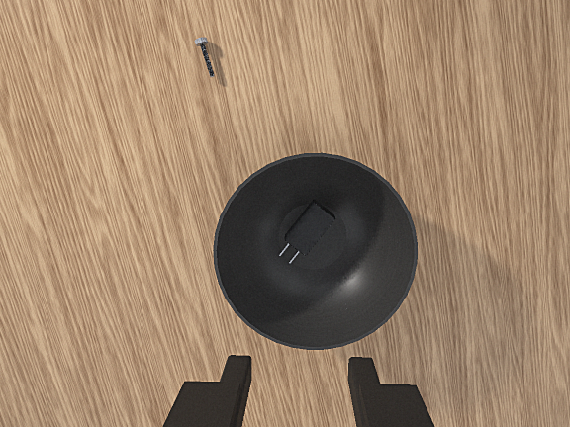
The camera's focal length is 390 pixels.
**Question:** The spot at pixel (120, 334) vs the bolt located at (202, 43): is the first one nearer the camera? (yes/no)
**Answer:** No

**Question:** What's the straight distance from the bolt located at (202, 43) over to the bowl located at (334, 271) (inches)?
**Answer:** 10.3

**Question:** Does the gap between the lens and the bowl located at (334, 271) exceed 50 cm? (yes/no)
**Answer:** No

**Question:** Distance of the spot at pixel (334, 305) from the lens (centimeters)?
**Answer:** 39.4

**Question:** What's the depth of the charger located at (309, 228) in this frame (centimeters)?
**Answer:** 37.6

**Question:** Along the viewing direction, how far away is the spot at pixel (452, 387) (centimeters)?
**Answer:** 43.6

